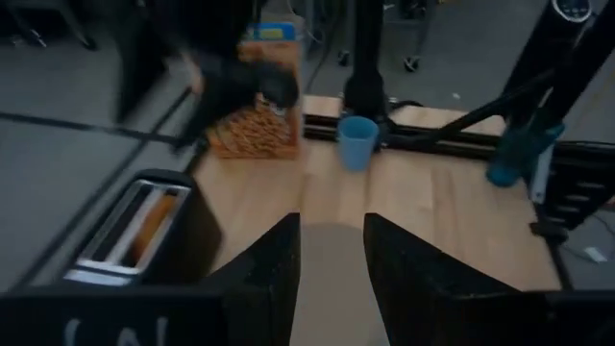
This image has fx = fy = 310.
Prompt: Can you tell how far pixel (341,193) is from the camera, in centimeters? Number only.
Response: 66.8

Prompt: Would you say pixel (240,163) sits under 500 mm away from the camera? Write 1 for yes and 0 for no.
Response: 0

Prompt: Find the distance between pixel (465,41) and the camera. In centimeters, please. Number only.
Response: 307.2

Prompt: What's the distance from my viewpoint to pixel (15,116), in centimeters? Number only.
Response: 243.5

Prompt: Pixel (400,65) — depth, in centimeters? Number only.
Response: 274.1

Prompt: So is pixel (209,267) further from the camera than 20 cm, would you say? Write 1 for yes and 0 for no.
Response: 1

